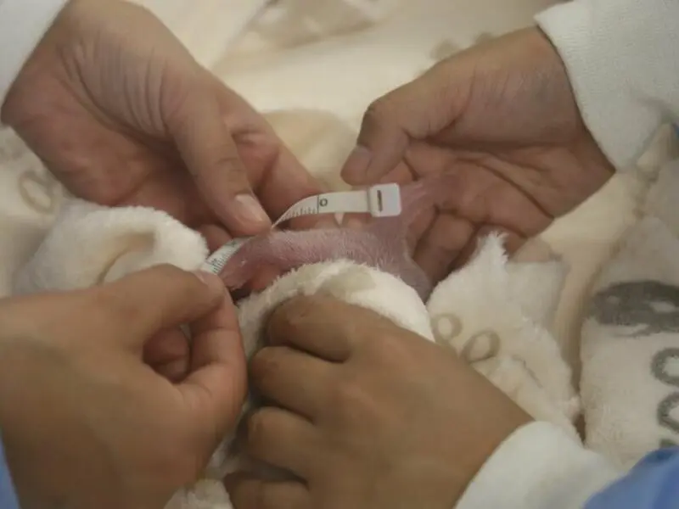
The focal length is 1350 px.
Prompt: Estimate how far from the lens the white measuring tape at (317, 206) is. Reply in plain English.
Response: Estimated at 63.0 centimetres.

